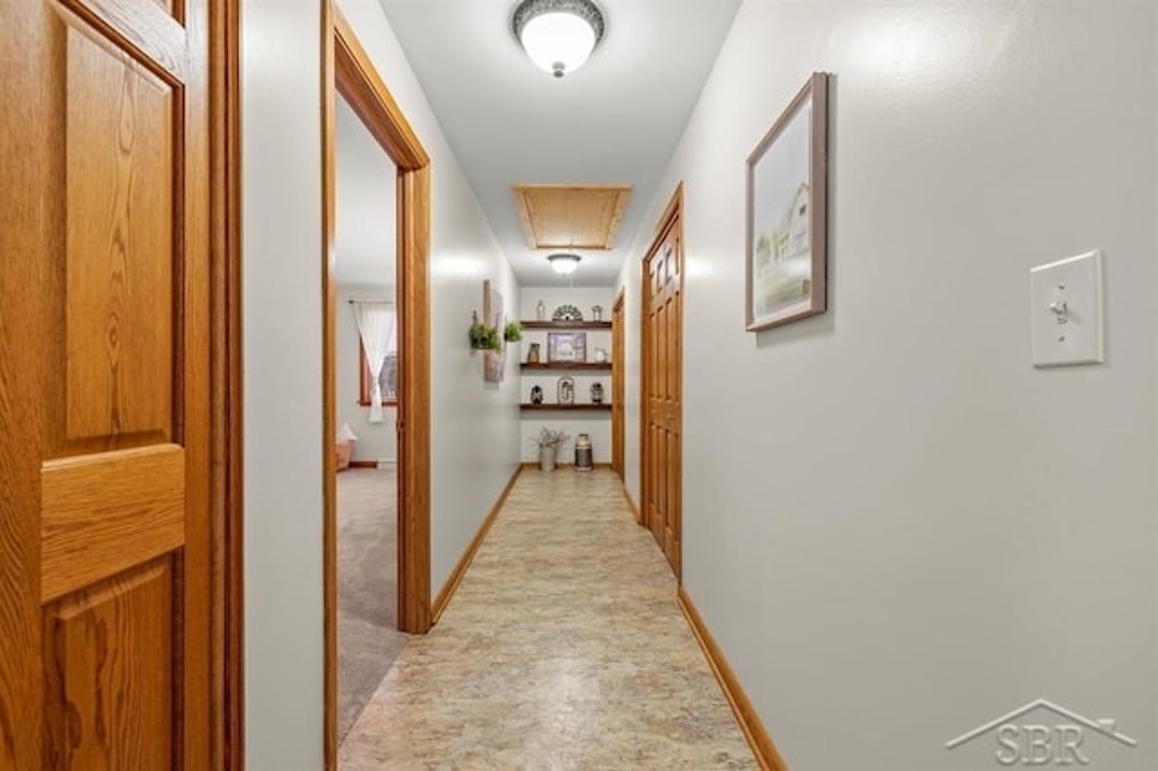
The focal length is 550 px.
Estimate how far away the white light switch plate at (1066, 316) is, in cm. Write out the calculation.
Opposite edges: (1065, 257), (1068, 366)
True size ≈ 12.7 cm
Size in the image = √((1068 − 1065)² + (366 − 257)²) = 109 px
Depth = focal length × true size / size in the image = 550 × 12.7 / 109 = 64.1 cm
